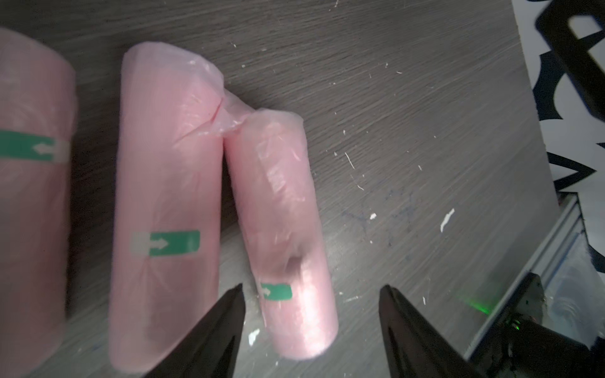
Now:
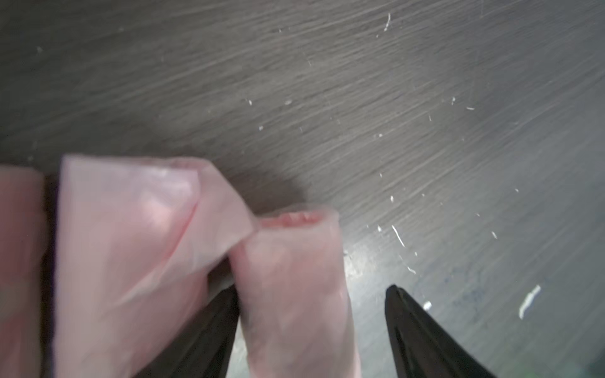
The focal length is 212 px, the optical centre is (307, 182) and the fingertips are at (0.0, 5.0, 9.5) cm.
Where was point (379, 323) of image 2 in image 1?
[339, 224]
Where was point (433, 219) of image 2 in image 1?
[375, 150]
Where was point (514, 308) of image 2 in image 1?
[437, 224]
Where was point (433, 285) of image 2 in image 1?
[376, 201]
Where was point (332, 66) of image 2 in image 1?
[296, 27]
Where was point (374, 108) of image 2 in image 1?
[328, 63]
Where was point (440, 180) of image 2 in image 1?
[379, 122]
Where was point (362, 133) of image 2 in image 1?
[320, 80]
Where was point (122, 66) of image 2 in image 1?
[132, 3]
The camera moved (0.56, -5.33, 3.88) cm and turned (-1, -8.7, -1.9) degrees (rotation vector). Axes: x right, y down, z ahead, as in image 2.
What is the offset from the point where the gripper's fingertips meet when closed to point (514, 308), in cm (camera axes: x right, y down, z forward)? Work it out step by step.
Match in image 1: (437, 224)
Lens distortion: small
Corrected for the turn = (437, 224) rotated by (1, 8.7, 1.9) degrees = (484, 230)
Parallax in y = 230 - 308 = -78 px
Pixels from centre = 230 - 182 = 48 px
Depth = (focal length · move down - pixels from centre · move ahead) / parallax = (212 · (-5.33) - 48 · 3.88) / (-78) = (-1129.96 - 186.24) / (-78) = -1316.2 / (-78) = 16.9 cm
Right of the camera ≈ 16.6 cm
Down from the camera ≈ 9.6 cm
Offset = (right, down, depth) - fingertips = (16.6, 9.6, 16.9) - (0.0, 5.0, 9.5) = (16.6, 4.6, 7.4) cm
Between the fingers? no
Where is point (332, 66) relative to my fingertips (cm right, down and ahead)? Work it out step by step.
Match in image 1: (296, 27)
Lens distortion: small, but non-square pixels can throw off triangulation
Depth by eye ≈ 12.6 cm
Right of the camera ≈ 1.5 cm
Down from the camera ≈ -6.4 cm
Offset = (right, down, depth) - fingertips = (1.5, -6.4, 12.6) - (0.0, 5.0, 9.5) = (1.5, -11.4, 3.1) cm
Between the fingers? no
